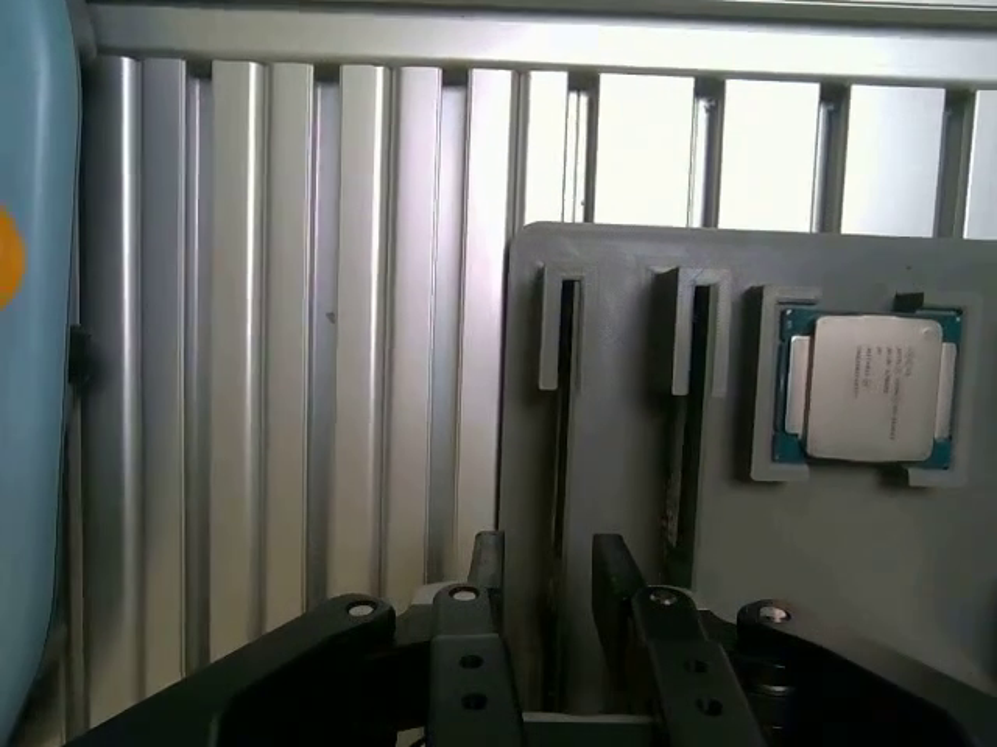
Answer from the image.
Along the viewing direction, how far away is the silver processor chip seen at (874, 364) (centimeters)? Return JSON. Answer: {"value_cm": 17.6}
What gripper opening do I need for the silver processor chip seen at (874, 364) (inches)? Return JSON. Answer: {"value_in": 1.5}
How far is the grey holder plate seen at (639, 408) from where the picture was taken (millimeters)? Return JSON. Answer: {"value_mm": 192}
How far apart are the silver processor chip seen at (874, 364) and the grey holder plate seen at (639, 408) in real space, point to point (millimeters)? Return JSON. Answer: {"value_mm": 68}
